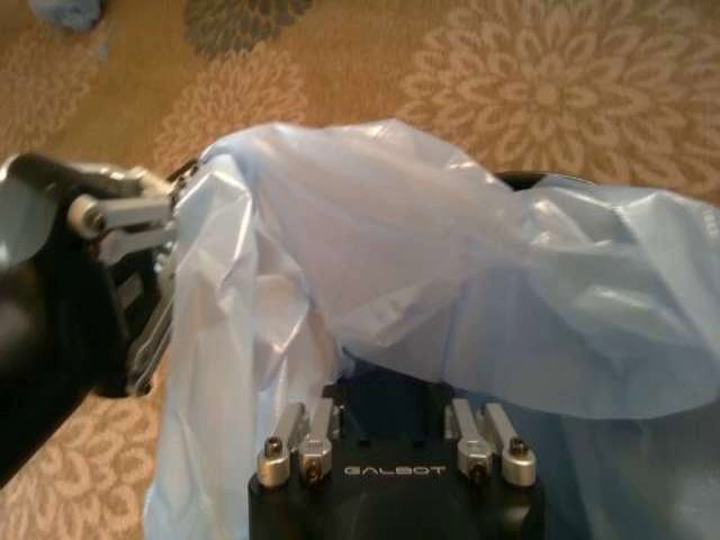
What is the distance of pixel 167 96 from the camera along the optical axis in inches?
30.17

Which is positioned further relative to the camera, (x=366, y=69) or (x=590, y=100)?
(x=366, y=69)

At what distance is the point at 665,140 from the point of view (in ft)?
1.55

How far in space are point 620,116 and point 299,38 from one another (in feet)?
1.84

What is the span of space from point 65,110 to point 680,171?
1.17 metres

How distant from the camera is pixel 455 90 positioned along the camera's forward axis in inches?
22.97

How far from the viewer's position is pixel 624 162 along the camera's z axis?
0.48 m

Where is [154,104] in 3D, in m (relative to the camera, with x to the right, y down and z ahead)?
(-0.441, -0.274, 0.767)

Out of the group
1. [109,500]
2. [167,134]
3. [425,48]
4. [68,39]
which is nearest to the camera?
[109,500]

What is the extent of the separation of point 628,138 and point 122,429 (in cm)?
77.5

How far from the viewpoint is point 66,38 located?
942 millimetres

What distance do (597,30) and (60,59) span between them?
118.8cm

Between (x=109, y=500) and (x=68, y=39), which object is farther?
(x=68, y=39)

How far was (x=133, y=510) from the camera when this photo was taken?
490mm

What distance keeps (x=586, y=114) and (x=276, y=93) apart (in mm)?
518

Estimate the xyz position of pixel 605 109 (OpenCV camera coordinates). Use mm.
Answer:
(340, -176, 508)

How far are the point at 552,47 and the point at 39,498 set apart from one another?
3.011 feet

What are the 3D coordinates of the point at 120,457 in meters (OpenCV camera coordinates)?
(-0.347, 0.194, 0.519)

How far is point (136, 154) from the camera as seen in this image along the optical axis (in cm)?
72.9

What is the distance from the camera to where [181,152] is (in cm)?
69.9

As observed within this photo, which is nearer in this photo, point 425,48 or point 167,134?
point 425,48

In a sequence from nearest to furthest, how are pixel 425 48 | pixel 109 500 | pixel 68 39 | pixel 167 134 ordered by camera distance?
pixel 109 500
pixel 425 48
pixel 167 134
pixel 68 39

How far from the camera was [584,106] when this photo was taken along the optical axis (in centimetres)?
51.8
